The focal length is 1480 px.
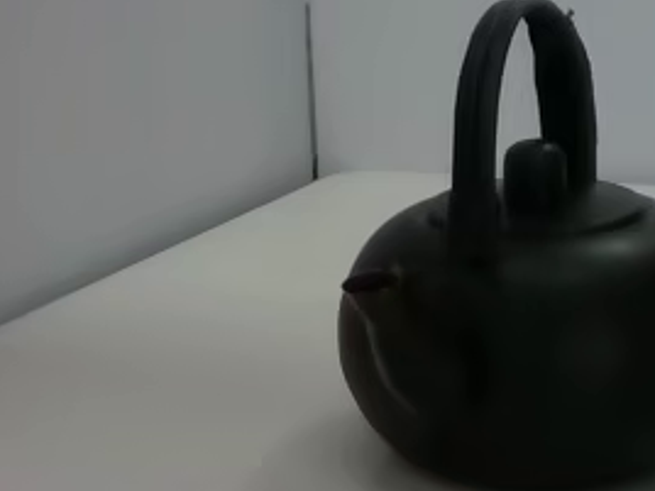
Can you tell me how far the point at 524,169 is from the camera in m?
0.492

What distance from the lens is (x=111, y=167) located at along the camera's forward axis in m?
0.782

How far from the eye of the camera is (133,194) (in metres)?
0.803

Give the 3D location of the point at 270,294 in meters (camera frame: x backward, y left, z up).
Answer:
(-0.730, 0.028, -0.024)

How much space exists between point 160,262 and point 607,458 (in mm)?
382

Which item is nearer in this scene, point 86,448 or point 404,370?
point 404,370

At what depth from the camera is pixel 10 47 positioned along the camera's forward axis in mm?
700

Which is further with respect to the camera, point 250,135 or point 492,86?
point 250,135

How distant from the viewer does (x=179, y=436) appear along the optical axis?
0.557 meters

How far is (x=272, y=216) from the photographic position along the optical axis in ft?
2.914

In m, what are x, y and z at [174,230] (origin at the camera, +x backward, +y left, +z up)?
(-0.841, 0.087, 0.008)

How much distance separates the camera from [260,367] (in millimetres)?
626

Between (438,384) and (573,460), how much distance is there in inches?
2.05

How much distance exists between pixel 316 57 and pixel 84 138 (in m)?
0.259

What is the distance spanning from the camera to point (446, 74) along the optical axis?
0.946 metres

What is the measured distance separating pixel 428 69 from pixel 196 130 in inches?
6.85

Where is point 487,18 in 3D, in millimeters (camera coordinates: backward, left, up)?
(-478, -50, 72)

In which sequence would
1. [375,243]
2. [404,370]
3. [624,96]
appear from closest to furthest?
1. [404,370]
2. [375,243]
3. [624,96]

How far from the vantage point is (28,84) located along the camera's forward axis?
2.340 feet

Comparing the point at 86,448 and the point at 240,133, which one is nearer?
the point at 86,448

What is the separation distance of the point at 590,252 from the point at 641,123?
0.451 m

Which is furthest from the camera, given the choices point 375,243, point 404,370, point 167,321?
point 167,321
